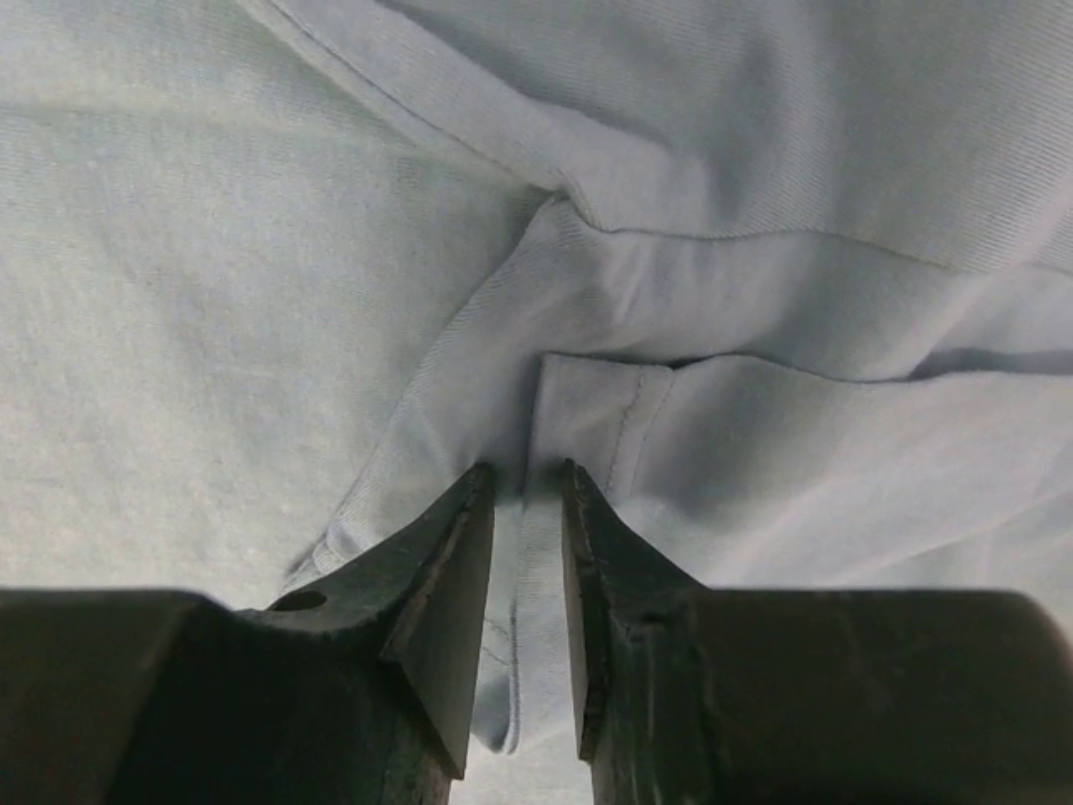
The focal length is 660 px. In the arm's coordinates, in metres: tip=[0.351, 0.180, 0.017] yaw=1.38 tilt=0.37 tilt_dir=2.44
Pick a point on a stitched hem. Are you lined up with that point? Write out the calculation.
Stitched hem: at (629, 420)
Going straight down, the gripper lands at: (526, 480)
Error right in the picture ≈ 0.021 m
Error up in the picture ≈ 0.019 m
Picture right, in the arm's axes = (cos(yaw), sin(yaw)) = (cos(1.38), sin(1.38)) = (0.190, 0.982)
Picture up, in the arm's axes = (-sin(yaw), cos(yaw)) = (-0.982, 0.190)
Move = error right × picture right + error up × picture up = 0.021 × (0.190, 0.982) + 0.019 × (-0.982, 0.190) = (-0.015, 0.024) m
New position = tip + move = (0.351, 0.180) + (-0.015, 0.024) = (0.336, 0.204) m
Distance to move = √((-0.015)² + 0.024²) = 0.028 m
Lined up (within 0.02 m)? 0.028 ≥ 0.02, so no
